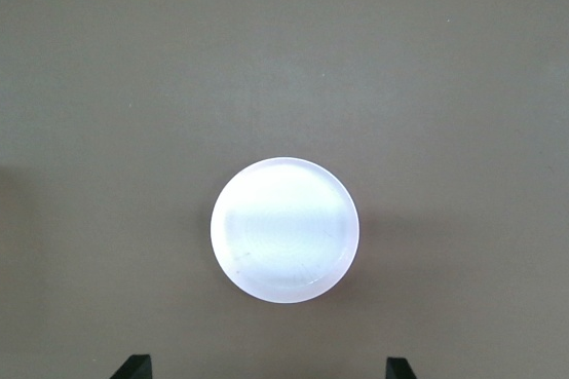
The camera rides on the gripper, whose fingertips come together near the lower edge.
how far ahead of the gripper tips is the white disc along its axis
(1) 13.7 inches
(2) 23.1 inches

1

